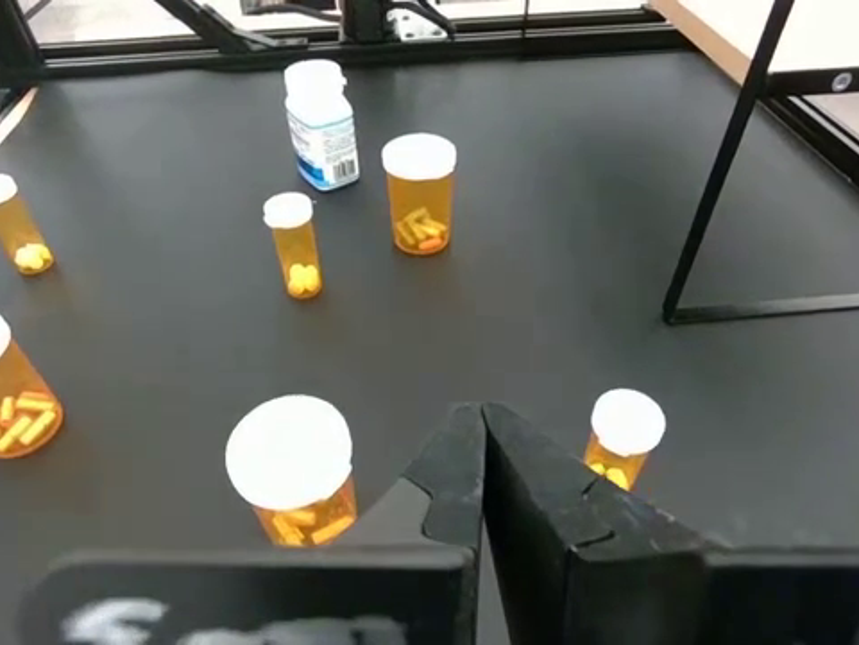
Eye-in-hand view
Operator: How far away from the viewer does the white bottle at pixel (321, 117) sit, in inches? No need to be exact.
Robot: 16 inches
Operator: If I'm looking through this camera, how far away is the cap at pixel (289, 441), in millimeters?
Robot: 217 millimeters
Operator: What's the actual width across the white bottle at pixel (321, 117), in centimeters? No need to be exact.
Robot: 5 centimeters
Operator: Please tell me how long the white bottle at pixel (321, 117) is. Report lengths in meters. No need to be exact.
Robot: 0.09 meters
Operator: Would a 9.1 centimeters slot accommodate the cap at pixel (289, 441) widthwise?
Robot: yes
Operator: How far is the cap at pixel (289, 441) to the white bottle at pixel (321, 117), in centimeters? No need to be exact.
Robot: 27 centimeters
